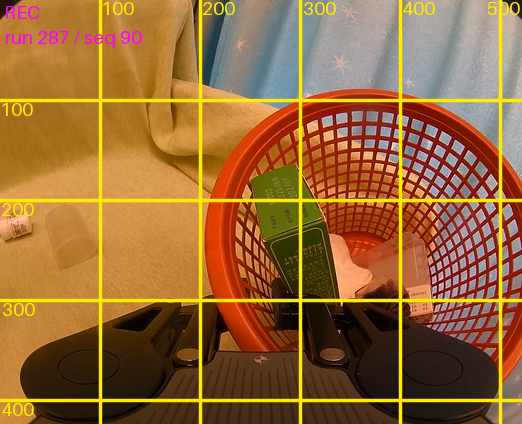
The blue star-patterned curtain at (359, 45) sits 32.5 centimeters from the camera.
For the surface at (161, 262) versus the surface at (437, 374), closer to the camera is the surface at (437, 374).
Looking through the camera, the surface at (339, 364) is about 4.9 centimeters away.
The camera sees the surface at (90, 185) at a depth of 34.9 centimeters.
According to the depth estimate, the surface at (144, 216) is 34.1 centimeters from the camera.
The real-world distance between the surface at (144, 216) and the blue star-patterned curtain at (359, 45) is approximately 45.0 centimeters.
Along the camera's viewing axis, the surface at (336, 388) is 4.0 centimeters out.
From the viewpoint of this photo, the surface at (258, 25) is 37.8 centimeters away.
